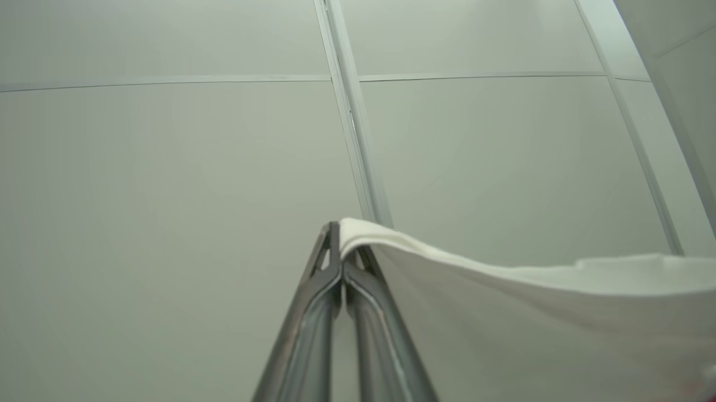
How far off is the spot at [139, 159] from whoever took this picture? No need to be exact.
~0.58 meters
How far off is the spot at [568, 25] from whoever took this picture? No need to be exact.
~1.14 meters
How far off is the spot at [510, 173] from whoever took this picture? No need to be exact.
~0.87 meters
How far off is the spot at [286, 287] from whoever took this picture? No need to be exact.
~0.61 meters
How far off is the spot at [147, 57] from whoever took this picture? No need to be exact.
~0.65 meters
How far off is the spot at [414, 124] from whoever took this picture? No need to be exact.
~0.82 meters
